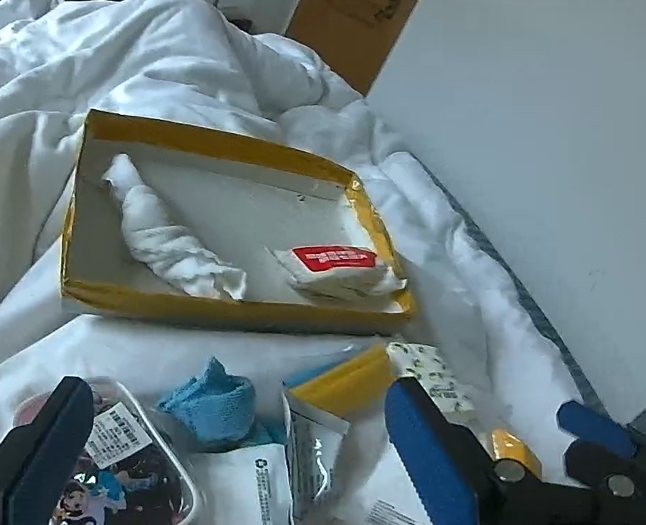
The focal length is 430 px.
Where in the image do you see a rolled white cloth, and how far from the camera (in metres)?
(167, 232), 0.279 metres

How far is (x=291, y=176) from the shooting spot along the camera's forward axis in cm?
45.2

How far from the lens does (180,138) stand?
373 millimetres

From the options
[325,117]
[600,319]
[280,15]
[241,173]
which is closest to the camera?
[241,173]

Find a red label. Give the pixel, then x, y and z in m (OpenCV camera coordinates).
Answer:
(334, 258), at (0.010, -0.003, 0.369)

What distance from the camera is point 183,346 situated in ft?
0.839

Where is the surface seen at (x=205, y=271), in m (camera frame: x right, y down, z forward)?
(-0.078, 0.006, 0.279)

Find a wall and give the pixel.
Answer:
(594, 74)

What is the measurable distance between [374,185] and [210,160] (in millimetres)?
388

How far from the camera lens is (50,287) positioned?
25.9 centimetres

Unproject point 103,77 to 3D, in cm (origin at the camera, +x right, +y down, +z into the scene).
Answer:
(-31.5, -28.1, 53.7)

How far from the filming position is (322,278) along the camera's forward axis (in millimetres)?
345

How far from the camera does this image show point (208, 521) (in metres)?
0.176

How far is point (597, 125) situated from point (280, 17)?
7.039ft

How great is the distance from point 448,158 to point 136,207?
5.438ft

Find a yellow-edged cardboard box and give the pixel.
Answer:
[216, 138]

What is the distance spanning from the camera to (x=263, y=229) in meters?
0.394

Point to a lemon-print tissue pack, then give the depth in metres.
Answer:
(433,372), 0.320 metres

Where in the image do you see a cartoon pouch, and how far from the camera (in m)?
[125,494], 0.155 m

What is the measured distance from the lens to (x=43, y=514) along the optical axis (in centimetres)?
6.1

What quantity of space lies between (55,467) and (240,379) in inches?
5.90

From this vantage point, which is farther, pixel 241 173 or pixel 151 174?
pixel 241 173
